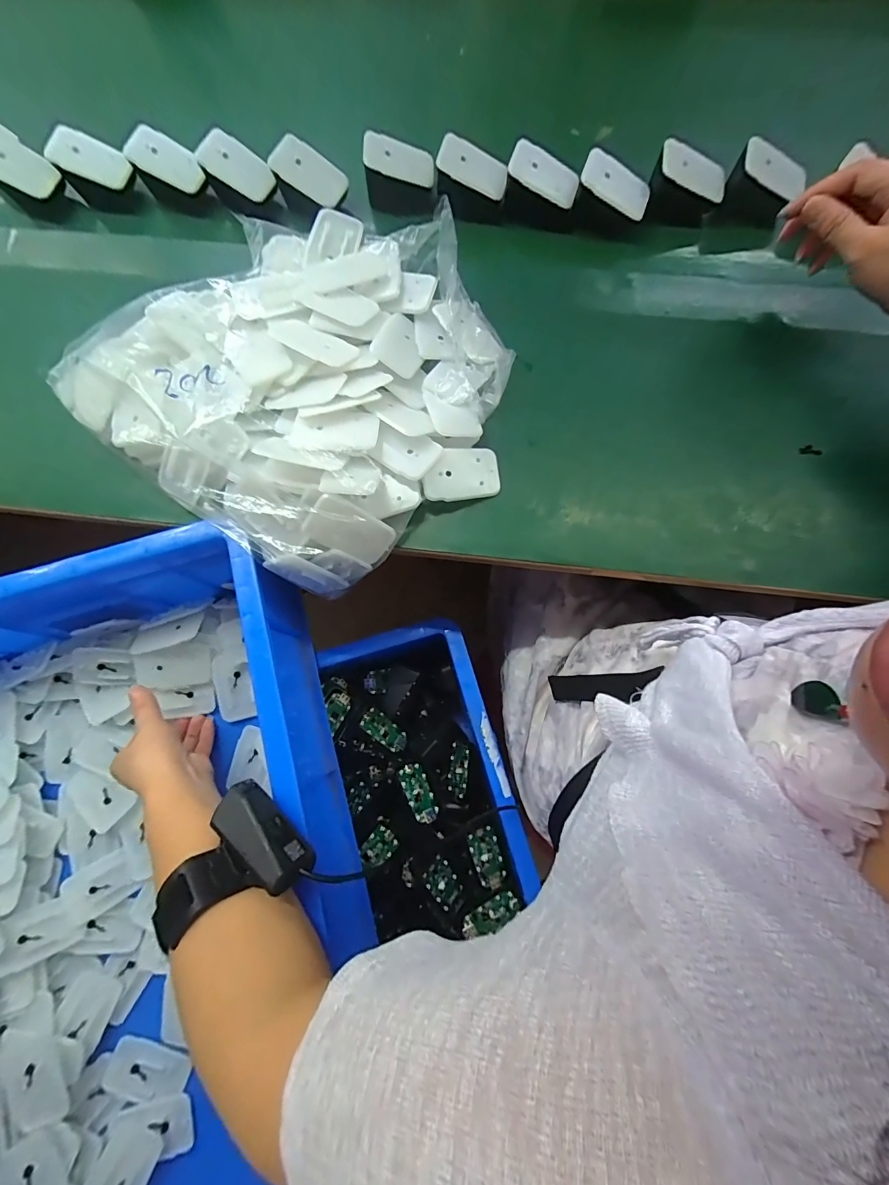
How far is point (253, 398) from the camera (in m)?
0.319
